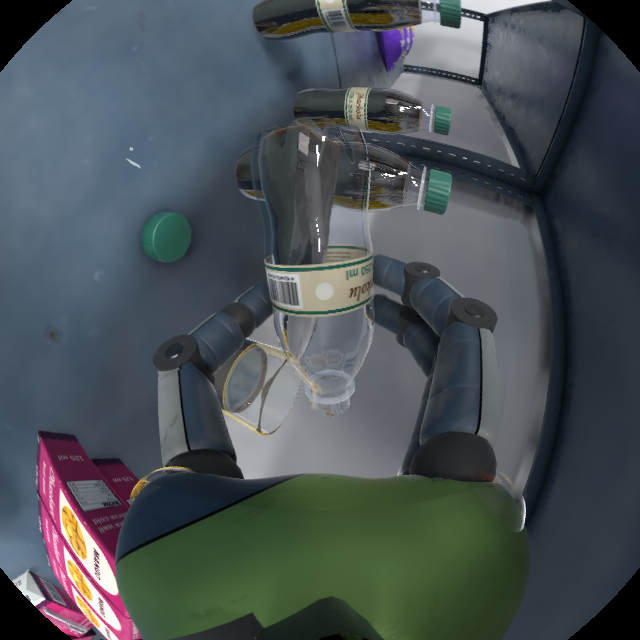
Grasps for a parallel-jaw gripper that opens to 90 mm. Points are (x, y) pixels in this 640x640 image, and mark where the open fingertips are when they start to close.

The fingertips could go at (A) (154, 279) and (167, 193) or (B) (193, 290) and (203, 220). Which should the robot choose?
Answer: A

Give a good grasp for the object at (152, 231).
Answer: [[157, 277], [171, 196]]

